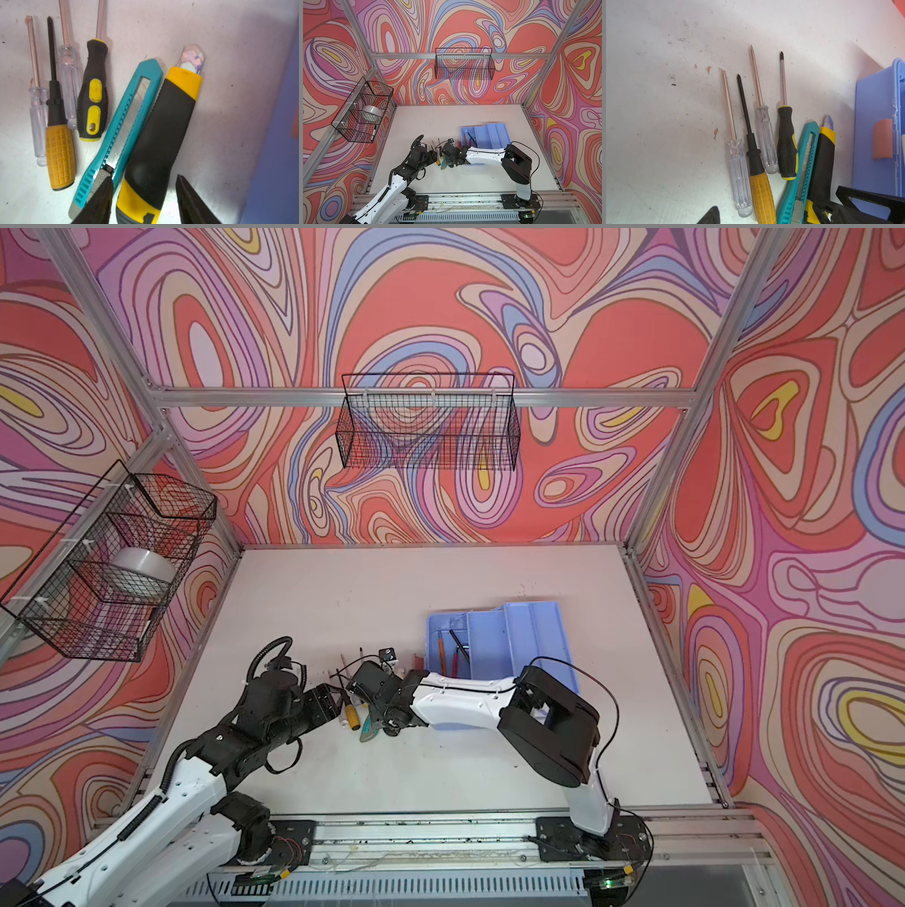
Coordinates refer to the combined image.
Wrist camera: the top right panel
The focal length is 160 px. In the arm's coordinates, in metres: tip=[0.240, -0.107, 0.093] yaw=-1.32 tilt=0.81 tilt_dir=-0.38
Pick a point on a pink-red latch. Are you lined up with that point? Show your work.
Pink-red latch: at (881, 140)
Where the gripper would land, going straight down: (733, 192)
Offset right in the image: about 0.177 m
Offset up in the image: about 0.051 m
Image right, in the arm's axes = (cos(yaw), sin(yaw)) = (cos(-1.32), sin(-1.32)) = (0.248, -0.969)
Image up, in the arm's axes = (-sin(yaw), cos(yaw)) = (0.969, 0.248)
Move = offset right * image right + offset up * image up = 0.177 * (0.248, -0.969) + 0.051 * (0.969, 0.248) = (0.093, -0.159) m
Target = tip + move = (0.240, -0.107) + (0.093, -0.159) = (0.333, -0.266) m
Distance to move = sqrt(0.093^2 + (-0.159)^2) = 0.184 m
Lined up (within 0.02 m)? 0.184 >= 0.02, so no
